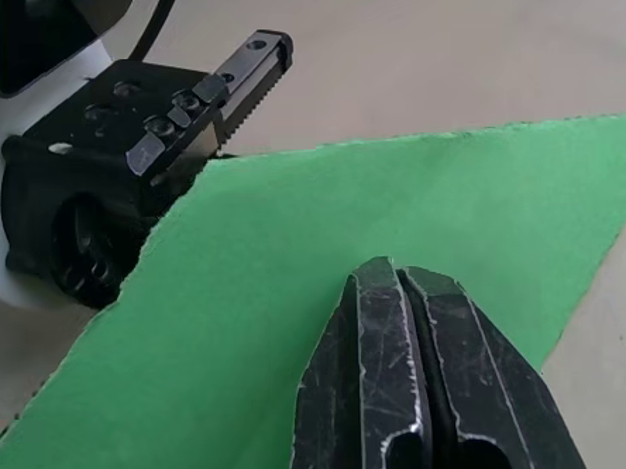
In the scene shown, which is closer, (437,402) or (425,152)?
(437,402)

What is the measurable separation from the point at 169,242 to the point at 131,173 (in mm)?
15

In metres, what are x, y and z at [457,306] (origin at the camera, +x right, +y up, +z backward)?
(0.020, -0.010, -0.076)

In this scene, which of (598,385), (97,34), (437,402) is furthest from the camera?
(97,34)

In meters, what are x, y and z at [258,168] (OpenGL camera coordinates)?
(-0.011, 0.014, -0.119)

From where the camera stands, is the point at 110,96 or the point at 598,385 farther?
the point at 110,96

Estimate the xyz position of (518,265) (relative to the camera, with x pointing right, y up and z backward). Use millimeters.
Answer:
(42, -6, -110)

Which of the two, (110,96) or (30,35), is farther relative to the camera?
(110,96)

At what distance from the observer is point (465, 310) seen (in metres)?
0.075

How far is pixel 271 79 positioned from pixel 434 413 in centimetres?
11.5

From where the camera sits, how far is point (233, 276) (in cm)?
10.9

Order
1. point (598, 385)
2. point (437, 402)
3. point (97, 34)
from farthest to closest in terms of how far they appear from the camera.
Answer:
point (97, 34), point (598, 385), point (437, 402)

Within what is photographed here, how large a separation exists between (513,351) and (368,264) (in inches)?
1.37

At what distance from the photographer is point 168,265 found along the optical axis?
0.363 ft

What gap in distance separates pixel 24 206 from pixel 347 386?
9.2 cm

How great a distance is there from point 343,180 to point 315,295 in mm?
26

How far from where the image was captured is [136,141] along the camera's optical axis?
0.115 metres

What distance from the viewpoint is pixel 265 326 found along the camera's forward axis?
0.347ft

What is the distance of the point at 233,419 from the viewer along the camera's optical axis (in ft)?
0.328

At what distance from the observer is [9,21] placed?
3.79 inches

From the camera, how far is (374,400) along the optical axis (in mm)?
61

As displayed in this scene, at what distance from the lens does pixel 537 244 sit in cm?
11.1

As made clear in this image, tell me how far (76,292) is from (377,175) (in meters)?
0.072
